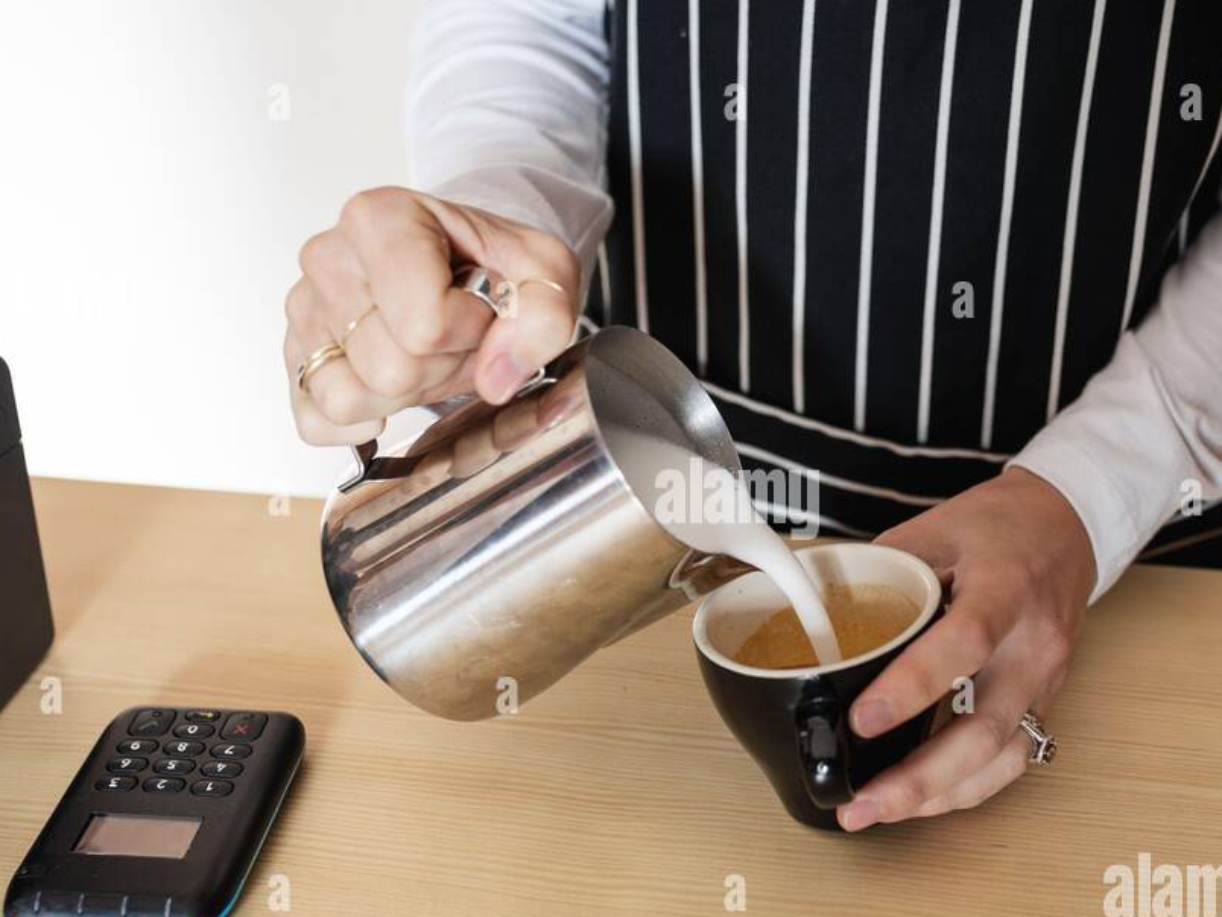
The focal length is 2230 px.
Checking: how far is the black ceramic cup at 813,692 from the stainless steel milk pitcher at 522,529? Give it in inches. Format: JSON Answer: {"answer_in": 3.6}
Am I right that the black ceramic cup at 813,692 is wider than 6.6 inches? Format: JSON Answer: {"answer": false}
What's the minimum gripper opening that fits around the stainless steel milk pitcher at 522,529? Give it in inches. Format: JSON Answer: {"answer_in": 3.2}
